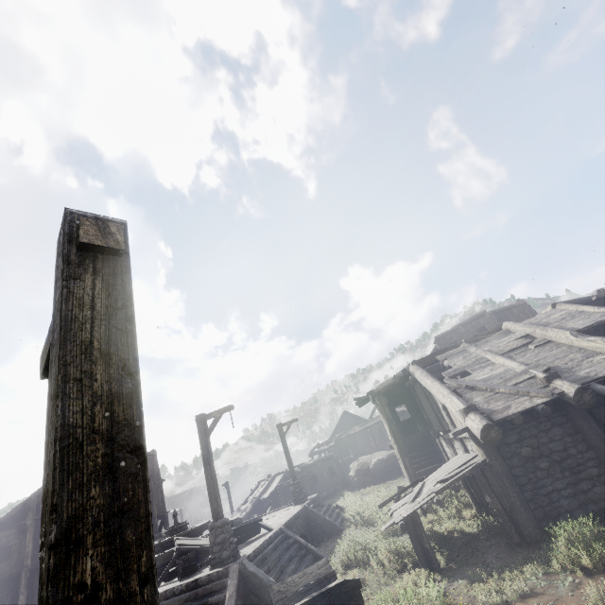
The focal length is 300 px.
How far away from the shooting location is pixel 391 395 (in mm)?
18312

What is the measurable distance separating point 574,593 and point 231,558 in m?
8.66

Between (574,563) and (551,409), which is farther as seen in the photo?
(551,409)

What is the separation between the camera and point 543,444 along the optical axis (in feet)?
27.0

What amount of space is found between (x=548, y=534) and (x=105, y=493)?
10.5m

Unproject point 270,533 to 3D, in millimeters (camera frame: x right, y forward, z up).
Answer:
(-1201, 11477, -8769)

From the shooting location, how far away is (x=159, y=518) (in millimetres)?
28203

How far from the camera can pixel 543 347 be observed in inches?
430

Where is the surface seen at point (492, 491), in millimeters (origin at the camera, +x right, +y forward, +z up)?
(5057, 8031, -5007)

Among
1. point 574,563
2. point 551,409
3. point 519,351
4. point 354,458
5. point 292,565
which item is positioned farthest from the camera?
point 354,458

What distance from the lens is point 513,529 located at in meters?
7.61

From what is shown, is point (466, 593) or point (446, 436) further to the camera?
point (446, 436)

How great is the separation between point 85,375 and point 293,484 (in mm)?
20799

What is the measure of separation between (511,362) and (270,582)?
33.8ft

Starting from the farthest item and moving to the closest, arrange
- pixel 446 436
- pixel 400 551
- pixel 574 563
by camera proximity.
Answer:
1. pixel 446 436
2. pixel 400 551
3. pixel 574 563

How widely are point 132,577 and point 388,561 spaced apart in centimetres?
1092

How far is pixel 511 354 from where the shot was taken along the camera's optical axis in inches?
453

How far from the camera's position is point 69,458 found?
102 cm

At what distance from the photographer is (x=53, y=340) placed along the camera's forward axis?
1.34 metres

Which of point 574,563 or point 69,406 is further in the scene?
point 574,563

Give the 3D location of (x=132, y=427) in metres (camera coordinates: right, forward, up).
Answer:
(-0.66, 1.18, -0.49)

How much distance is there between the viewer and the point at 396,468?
84.5ft

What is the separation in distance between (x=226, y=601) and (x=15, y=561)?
27.5 metres
